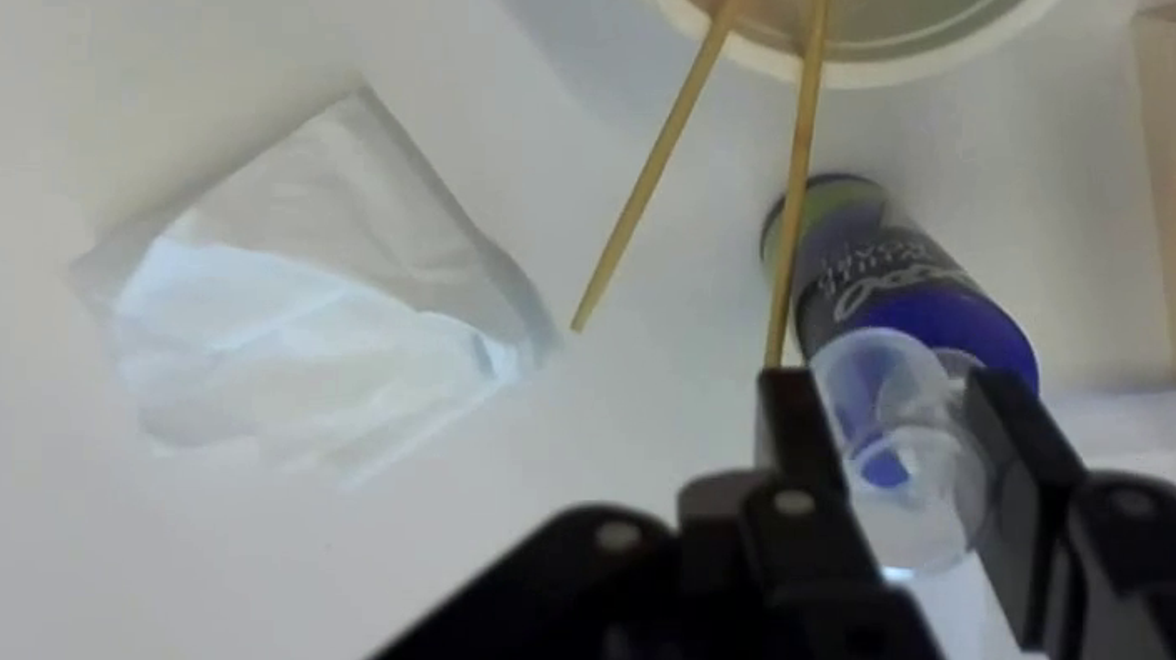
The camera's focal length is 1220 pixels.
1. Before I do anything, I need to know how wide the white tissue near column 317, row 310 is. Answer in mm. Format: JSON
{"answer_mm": 131}
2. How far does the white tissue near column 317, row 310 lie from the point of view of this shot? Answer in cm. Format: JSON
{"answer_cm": 39.6}
